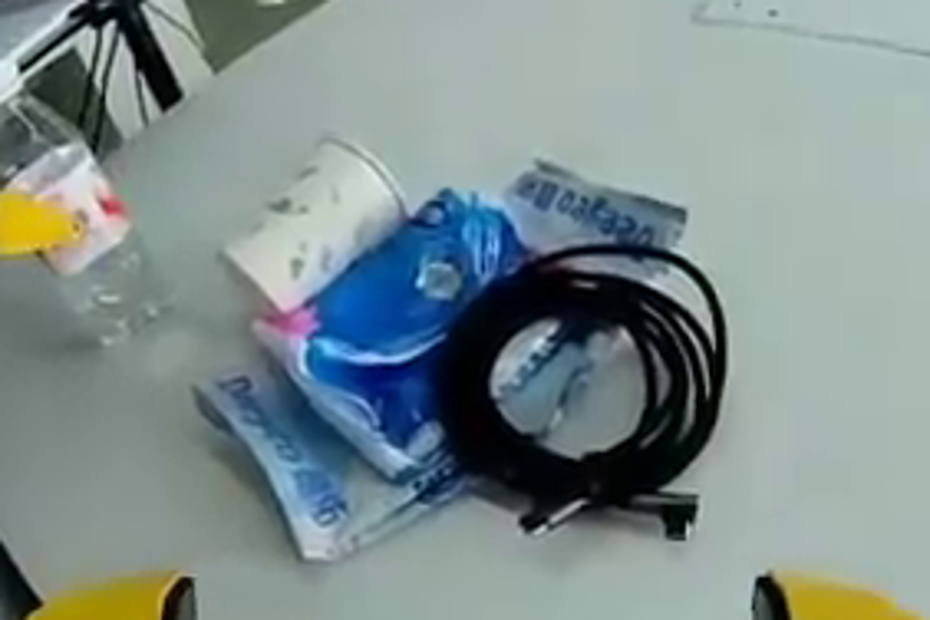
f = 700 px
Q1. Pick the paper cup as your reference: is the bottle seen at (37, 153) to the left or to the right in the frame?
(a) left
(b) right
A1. a

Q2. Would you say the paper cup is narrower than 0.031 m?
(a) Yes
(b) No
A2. b

